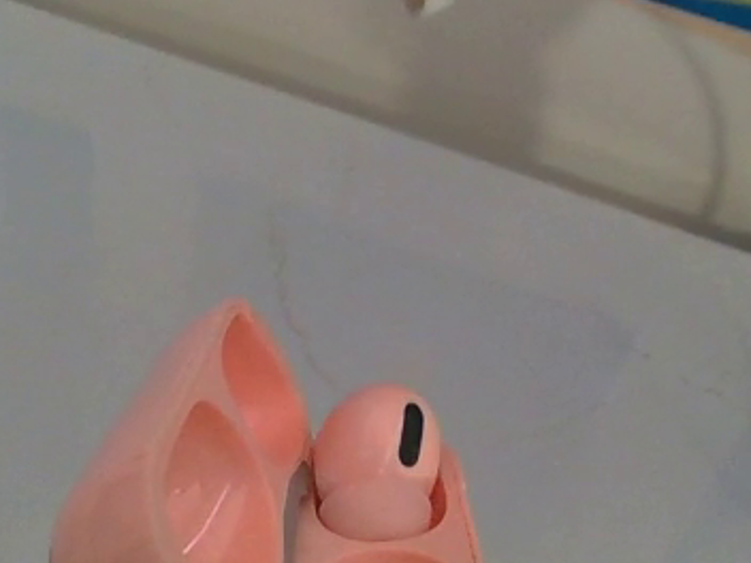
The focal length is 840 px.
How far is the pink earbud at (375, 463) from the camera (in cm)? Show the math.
Real size ≈ 1.4 cm
Edges: (314, 463), (438, 463)
Size in the image = 438 - 314 = 124 px
Depth = focal length * real size / size in the image = 840 * 1.4 / 124 = 9.5 cm
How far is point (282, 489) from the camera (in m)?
0.091
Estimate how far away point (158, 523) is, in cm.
6.0
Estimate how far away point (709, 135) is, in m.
0.623
